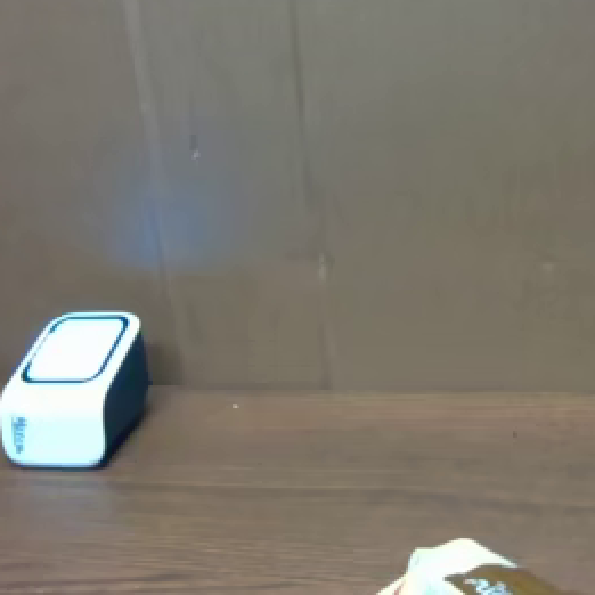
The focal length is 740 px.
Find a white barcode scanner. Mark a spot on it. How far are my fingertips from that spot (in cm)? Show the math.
Where the fingertips would meet: pixel (345, 557), depth ≈ 9.5 cm
White barcode scanner: pixel (71, 402), depth ≈ 56.9 cm
Ahead = object depth − fingertip depth = 56.9 − 9.5 = 47.4 cm
Right of the fingertips ≈ -21.2 cm
Down from the fingertips ≈ 5.5 cm
Total distance = √(ahead² + right² + down²) = √(47.4² + (-21.2)² + 5.5²) = 52.2 cm
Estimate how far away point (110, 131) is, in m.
0.652
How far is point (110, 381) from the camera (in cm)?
58.2
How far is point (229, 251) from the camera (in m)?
0.665
